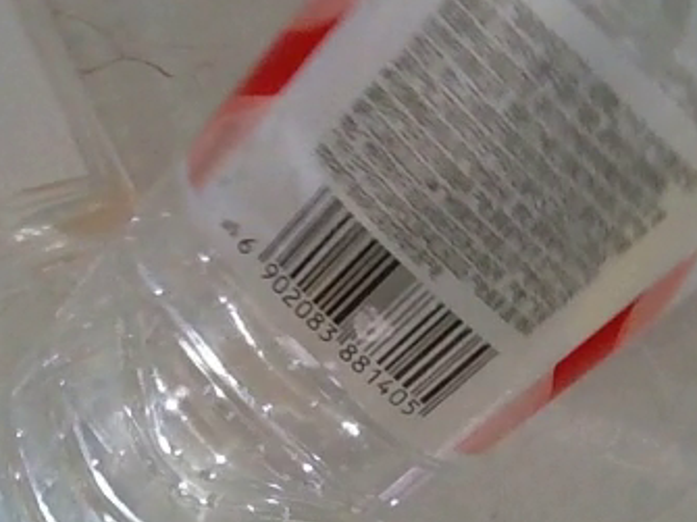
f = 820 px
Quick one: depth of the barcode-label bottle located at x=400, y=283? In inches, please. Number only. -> 3.7
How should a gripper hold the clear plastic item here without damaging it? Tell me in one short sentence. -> Grip it gently around its sides so the thin plastic doesn't get crushed.
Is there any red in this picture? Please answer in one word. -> Yes
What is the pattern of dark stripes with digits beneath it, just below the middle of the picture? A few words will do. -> A printed barcode
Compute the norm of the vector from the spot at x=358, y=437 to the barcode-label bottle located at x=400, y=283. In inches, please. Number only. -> 0.9
